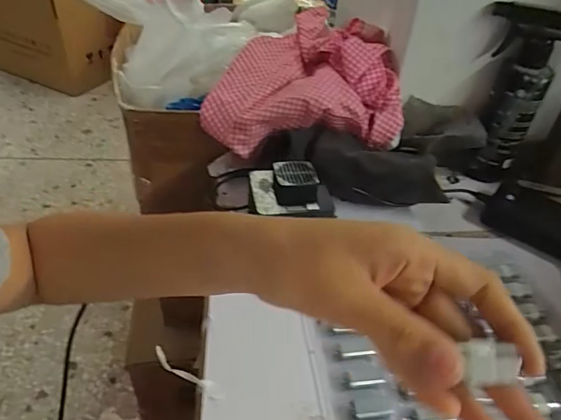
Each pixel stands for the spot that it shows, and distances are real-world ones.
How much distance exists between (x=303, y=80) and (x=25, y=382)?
1015 millimetres

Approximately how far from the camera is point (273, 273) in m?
0.211

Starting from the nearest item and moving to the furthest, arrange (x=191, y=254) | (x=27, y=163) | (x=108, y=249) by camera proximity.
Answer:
(x=191, y=254), (x=108, y=249), (x=27, y=163)

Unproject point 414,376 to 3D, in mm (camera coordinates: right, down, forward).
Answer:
(53, 66, 179)

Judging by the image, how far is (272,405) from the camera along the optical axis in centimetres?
32.7

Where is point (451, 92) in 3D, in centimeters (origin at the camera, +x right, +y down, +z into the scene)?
(21.0, -14.5, 54.8)

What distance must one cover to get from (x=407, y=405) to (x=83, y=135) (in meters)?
1.839

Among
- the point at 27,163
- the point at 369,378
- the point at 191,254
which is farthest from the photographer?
the point at 27,163

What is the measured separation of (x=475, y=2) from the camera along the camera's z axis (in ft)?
1.578

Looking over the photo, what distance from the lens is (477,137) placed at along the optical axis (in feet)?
1.755

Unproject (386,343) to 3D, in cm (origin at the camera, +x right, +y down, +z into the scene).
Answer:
(4.3, 5.4, 18.0)

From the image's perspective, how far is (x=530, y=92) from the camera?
1.611 feet

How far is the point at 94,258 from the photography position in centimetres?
29.4

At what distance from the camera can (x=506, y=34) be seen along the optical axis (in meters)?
0.488

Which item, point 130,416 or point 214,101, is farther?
point 130,416

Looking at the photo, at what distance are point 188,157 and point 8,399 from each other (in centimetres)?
86.7

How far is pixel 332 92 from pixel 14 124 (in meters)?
1.829

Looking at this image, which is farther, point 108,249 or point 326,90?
point 326,90

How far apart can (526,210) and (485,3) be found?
0.764ft

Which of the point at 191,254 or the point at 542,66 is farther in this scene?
the point at 542,66

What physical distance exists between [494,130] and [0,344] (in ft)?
4.022

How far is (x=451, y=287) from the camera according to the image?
19.5cm

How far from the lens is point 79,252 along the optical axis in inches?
11.88
